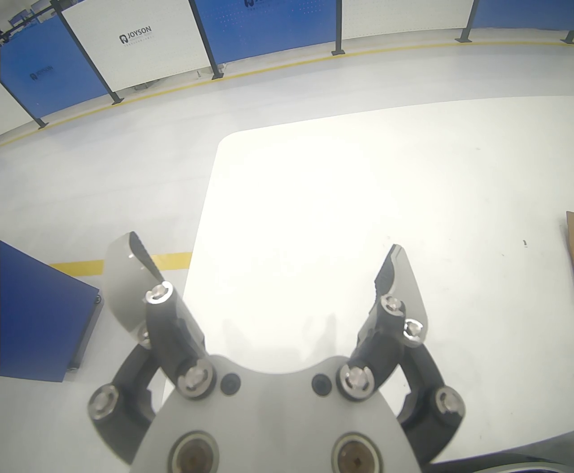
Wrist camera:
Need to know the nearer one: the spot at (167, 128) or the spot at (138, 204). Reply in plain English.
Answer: Of the spot at (167, 128) and the spot at (138, 204), the camera is closer to the spot at (138, 204).
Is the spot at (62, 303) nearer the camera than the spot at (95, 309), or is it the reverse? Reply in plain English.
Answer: Of the spot at (95, 309) and the spot at (62, 303), the one nearer the lens is the spot at (62, 303).
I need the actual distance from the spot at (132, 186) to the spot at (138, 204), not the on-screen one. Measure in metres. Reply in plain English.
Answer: Going straight from the spot at (132, 186) to the spot at (138, 204) covers 0.26 meters.
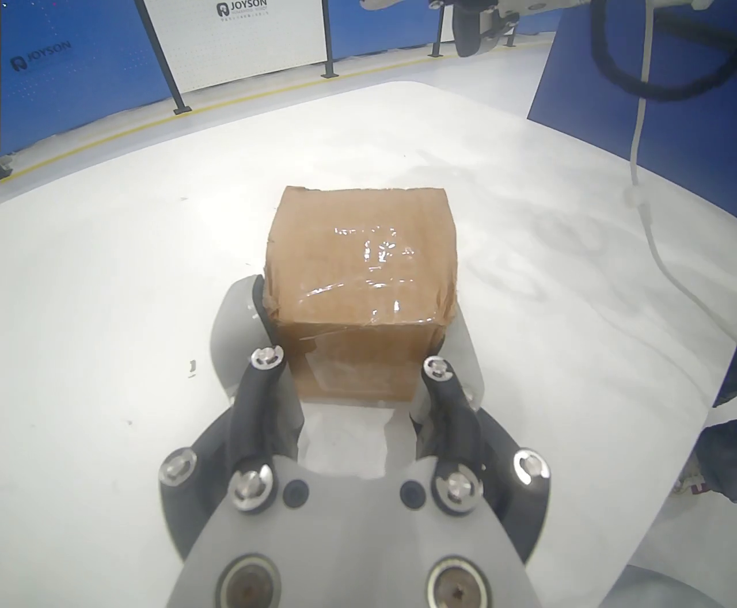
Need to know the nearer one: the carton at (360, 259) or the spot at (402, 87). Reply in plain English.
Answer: Of the carton at (360, 259) and the spot at (402, 87), the camera is closer to the carton at (360, 259).
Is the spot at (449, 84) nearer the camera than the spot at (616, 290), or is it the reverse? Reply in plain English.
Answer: Of the spot at (616, 290) and the spot at (449, 84), the one nearer the lens is the spot at (616, 290).
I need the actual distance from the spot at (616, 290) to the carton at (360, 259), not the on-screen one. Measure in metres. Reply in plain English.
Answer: Going straight from the spot at (616, 290) to the carton at (360, 259) covers 0.21 meters.
